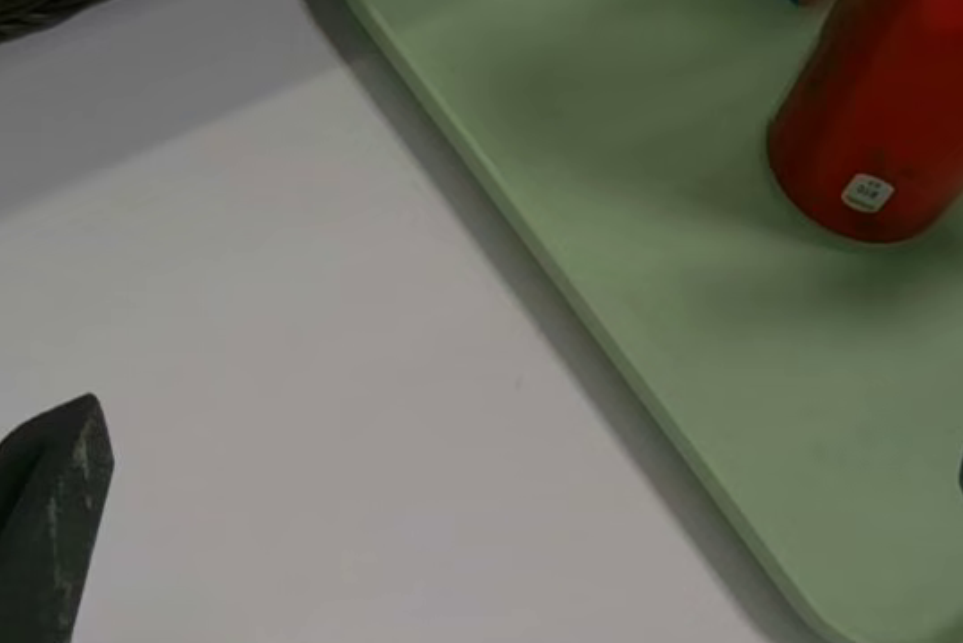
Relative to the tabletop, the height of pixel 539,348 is 0.000 metres.
